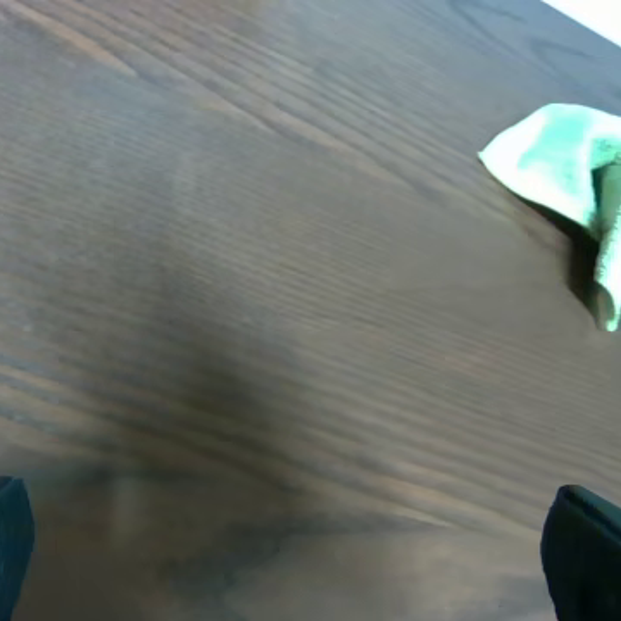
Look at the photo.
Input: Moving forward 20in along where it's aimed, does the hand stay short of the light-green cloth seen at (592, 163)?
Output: nope
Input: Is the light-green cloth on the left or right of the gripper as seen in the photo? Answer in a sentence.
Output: In the photo, the light-green cloth is found to the right of the gripper.
